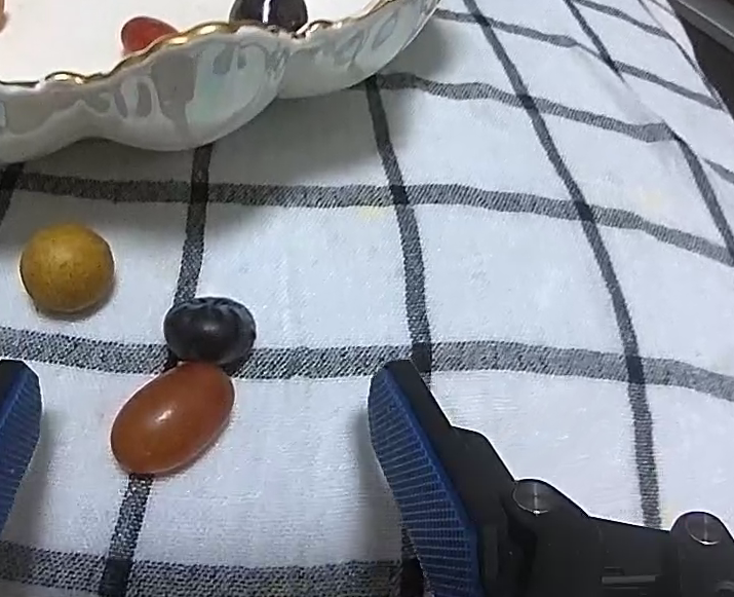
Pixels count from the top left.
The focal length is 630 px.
Question: Let me know the depth of the spot at column 584, row 395. (in cm)
Answer: About 15.8 cm

Question: How far from the camera would you say the spot at column 711, row 236 is? (in cm)
Answer: About 19.4 cm

Question: camera distance: the spot at column 294, row 492 less than the spot at column 345, row 351? True or false?
Answer: True

